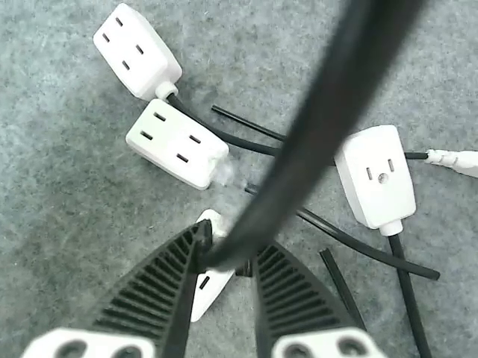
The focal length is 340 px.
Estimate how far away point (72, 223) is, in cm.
18.4
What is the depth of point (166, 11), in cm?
22.1
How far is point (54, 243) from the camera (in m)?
0.18
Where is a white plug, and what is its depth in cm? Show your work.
Position in the image: (370, 162)
Edges: (362, 131), (392, 235)
Span in pixels = √((392 - 362)² + (235 - 131)²) = 108 px
Real span ≈ 5.8 cm
Depth = focal length · real span / span in pixels = 340 · 5.8 / 108 = 18.3 cm
